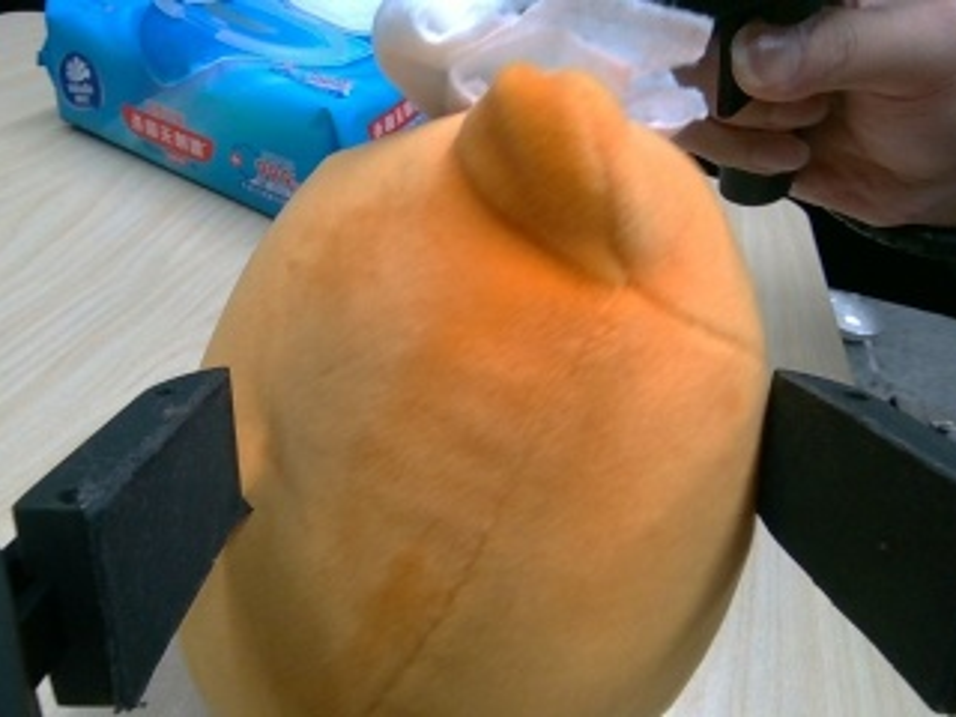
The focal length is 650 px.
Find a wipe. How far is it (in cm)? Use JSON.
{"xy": [446, 43], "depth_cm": 10.5}
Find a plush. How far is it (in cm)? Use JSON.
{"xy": [488, 339], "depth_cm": 8.3}
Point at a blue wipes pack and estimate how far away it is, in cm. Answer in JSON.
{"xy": [231, 88], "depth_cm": 28.6}
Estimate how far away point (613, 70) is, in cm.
10.7
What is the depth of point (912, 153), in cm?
19.4
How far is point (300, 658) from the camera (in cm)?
9.6
